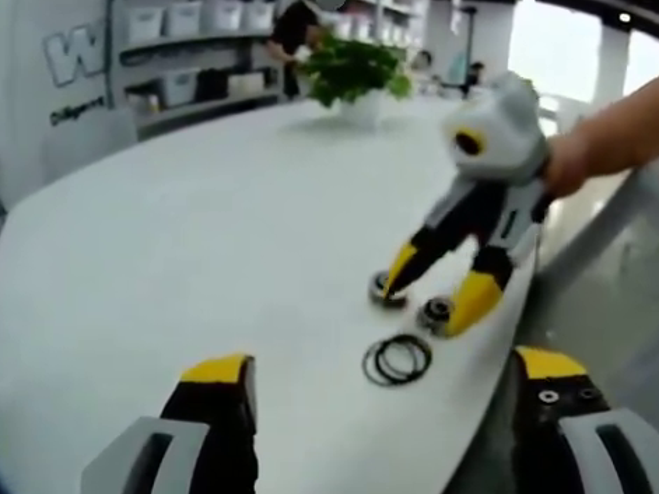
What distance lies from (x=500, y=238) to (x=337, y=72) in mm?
762

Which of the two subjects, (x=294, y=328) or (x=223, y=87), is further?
(x=223, y=87)

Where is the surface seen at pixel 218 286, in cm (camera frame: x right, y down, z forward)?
(-12.8, 4.6, 32.5)

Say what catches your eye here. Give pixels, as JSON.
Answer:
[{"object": "rings", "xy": [398, 360]}]

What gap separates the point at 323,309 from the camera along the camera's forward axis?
0.29m

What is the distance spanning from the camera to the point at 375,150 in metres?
0.69

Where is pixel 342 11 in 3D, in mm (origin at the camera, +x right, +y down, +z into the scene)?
(29, -2559, 2526)

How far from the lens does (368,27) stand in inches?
111.36

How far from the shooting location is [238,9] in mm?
1660

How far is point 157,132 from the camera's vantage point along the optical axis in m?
2.08

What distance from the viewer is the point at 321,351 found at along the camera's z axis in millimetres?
253

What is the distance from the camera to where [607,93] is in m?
2.60

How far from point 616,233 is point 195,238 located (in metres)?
0.53

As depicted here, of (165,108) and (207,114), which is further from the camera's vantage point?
(207,114)

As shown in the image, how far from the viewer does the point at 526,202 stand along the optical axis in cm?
17.9

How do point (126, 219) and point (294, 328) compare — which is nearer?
point (294, 328)

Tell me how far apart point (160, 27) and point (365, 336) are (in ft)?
7.47

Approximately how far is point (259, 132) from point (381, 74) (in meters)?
0.41
